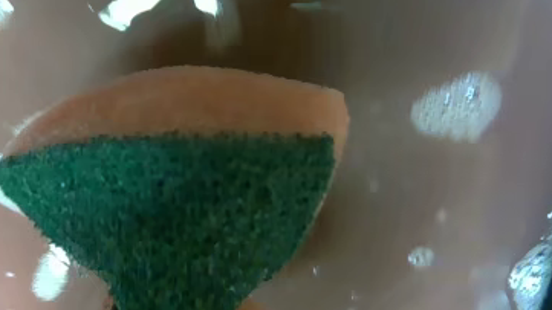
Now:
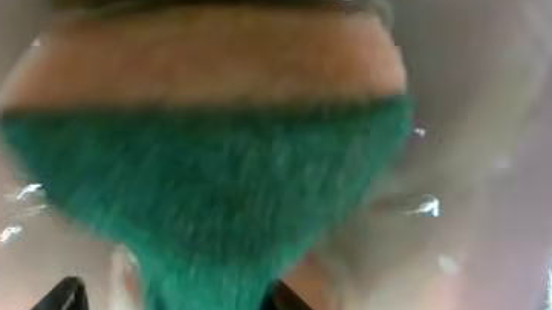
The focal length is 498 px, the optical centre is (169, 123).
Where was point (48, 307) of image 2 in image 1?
on the gripper
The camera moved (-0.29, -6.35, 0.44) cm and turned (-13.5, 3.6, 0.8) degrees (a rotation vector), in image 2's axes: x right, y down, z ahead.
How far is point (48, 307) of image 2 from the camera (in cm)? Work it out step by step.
In image 1: it moves with the camera, so can't triangulate
Estimated depth ≈ 7.9 cm
